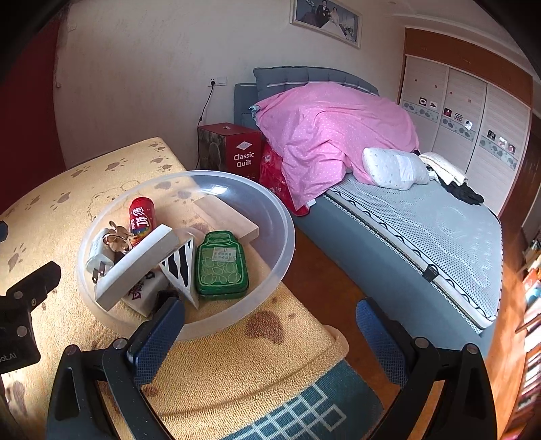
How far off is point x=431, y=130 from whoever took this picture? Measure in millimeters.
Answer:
~2168 mm
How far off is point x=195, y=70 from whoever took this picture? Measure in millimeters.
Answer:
~1165 mm
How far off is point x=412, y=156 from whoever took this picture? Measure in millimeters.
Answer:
~1109 mm
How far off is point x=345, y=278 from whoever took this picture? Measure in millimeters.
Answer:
~1070 mm
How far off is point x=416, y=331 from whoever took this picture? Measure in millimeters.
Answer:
~737 mm
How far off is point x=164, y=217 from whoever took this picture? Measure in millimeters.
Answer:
~239 mm
